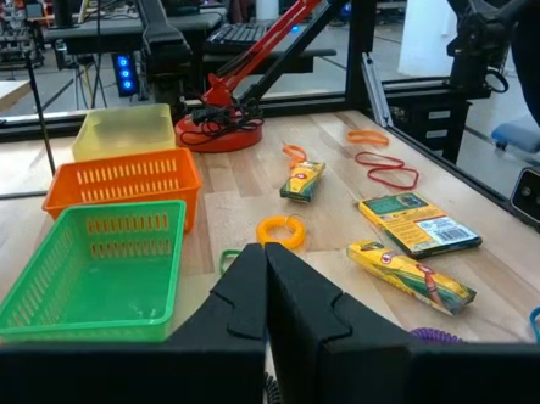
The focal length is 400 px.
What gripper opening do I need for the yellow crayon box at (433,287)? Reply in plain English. The span of the yellow crayon box at (433,287) from edge to edge is 0.025 metres.
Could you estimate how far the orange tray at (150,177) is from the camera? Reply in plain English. The orange tray at (150,177) sits 0.478 metres from the camera.
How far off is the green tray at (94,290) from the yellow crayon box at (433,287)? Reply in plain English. A string stretched from the yellow crayon box at (433,287) to the green tray at (94,290) would measure 0.276 metres.
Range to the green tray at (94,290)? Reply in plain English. From where the picture was taken, the green tray at (94,290) is about 0.345 metres away.
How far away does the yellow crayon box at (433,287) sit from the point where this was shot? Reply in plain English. The image puts the yellow crayon box at (433,287) at a depth of 0.295 metres.
